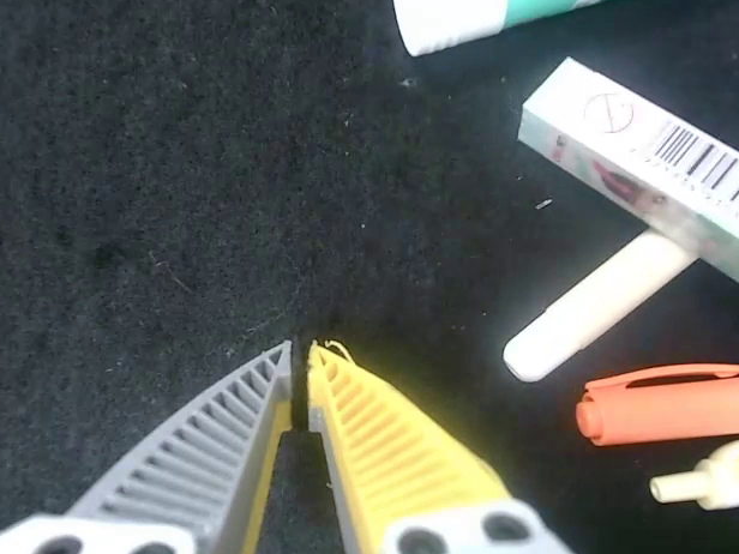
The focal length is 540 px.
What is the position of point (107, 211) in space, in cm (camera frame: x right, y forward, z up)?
(-8.0, 16.4, 2.0)

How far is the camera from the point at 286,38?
0.165 metres

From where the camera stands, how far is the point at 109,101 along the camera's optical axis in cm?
16.8

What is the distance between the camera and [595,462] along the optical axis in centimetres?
14.1

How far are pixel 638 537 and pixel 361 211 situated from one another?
112 mm

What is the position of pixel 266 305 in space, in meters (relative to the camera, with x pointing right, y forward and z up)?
(-0.030, 0.156, -0.008)

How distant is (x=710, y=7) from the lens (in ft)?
0.503

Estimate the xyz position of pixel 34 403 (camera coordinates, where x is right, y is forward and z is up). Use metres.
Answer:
(-0.099, 0.159, -0.037)

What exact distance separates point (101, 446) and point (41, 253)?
0.201 ft

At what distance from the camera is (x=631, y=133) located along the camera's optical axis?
13.3cm

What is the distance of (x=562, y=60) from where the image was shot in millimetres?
155

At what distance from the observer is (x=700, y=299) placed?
5.64 inches

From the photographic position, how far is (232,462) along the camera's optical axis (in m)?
0.092

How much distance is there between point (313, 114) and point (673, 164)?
0.317ft

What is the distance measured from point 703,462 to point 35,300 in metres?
0.190

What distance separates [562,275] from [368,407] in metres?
0.070

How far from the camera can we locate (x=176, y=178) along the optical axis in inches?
6.43

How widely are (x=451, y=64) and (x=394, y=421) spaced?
4.21 inches
